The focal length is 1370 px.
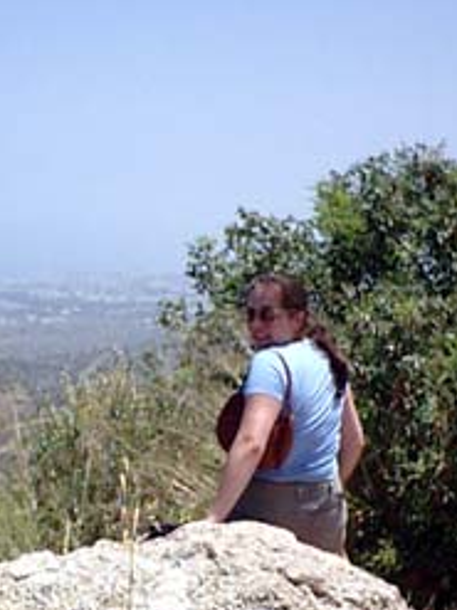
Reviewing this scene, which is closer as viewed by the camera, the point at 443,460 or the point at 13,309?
the point at 443,460

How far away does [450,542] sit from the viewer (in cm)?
696

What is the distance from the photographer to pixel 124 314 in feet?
70.9

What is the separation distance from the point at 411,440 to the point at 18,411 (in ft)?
7.98

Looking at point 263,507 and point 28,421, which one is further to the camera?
point 28,421

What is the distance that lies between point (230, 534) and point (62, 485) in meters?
2.75

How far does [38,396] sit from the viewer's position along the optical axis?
826 cm

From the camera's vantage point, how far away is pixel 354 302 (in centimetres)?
757

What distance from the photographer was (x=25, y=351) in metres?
14.3

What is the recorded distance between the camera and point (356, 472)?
716 cm

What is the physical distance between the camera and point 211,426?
24.4 ft

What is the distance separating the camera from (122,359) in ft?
27.7

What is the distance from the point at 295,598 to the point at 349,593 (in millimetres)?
251

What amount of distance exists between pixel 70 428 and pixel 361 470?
168 centimetres

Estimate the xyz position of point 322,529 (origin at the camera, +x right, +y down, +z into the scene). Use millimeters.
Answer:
(389, 923, 5610)

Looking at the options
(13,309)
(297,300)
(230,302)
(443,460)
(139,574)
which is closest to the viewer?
(139,574)

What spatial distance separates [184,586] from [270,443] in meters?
1.15

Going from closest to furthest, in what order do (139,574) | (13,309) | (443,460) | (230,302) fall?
(139,574) → (443,460) → (230,302) → (13,309)

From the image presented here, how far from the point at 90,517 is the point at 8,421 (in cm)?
136

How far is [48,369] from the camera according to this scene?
989 centimetres

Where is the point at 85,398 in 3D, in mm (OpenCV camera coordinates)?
(-827, 539, 7880)

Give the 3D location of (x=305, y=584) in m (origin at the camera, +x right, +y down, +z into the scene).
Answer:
(0.26, 0.93, 4.52)

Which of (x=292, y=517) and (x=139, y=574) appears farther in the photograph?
(x=292, y=517)
